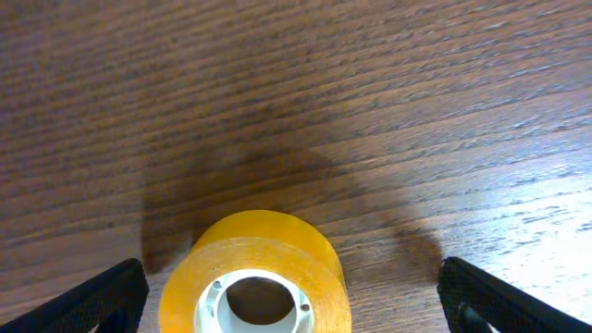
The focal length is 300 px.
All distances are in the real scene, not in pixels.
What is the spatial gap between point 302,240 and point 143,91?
0.066 metres

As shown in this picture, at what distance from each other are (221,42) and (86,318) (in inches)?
3.10

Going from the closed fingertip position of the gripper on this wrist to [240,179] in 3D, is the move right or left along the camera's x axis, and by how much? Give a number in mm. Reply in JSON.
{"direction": "left", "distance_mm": 17}

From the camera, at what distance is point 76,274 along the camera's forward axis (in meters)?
0.106

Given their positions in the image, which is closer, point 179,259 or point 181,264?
point 181,264

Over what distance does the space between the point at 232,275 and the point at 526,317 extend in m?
0.069

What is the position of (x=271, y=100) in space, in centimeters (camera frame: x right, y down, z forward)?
(-0.8, -2.0, 9.1)

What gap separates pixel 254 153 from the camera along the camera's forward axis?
93mm

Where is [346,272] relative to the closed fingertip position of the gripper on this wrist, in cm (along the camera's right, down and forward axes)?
(1.8, 0.2, 0.8)

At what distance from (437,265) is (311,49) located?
0.267ft

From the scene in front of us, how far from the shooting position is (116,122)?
0.309 feet

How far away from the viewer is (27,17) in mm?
88

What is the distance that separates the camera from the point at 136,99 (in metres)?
0.092

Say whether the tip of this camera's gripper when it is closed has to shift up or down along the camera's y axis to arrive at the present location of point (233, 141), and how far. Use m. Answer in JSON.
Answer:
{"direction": "up", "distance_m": 0.042}

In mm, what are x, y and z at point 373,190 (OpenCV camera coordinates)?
(25, 7, 96)

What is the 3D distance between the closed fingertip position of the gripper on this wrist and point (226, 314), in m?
0.027

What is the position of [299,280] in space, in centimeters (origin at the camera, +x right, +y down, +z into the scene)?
(0.1, 3.0, 7.9)

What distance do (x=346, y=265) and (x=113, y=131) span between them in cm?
8.8

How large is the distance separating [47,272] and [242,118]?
3.58 inches

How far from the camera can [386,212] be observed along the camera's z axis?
9.8 centimetres

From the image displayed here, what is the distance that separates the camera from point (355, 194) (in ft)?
0.317

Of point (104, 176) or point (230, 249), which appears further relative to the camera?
point (104, 176)

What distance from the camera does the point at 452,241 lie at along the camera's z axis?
9.8 cm

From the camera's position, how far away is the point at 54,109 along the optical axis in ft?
0.308

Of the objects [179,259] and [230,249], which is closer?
[230,249]
